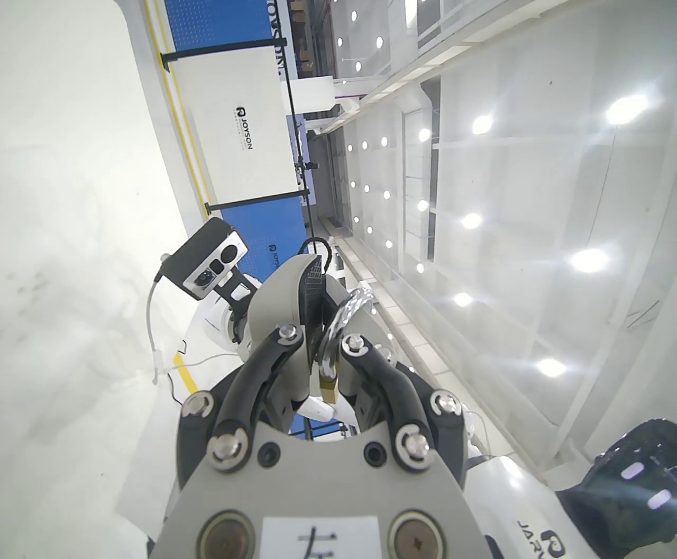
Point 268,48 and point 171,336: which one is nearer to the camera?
Point 171,336 is closer to the camera.

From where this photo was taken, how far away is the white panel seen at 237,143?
Roughly 2.74 meters.

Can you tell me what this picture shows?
A robot gripper holds a shiny, curved metal object between its fingers in a bright indoor hall, with a white surface on the left, blue and white JOYSON panels behind, and rows of ceiling lights on the right.

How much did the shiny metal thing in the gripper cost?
I can't tell its price from the photo.

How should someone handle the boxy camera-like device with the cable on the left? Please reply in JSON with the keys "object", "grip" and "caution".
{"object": "boxy camera-like device with a cable", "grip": "hold it by the sides of its housing", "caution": "avoid touching the lenses on its front or pulling on the cable"}

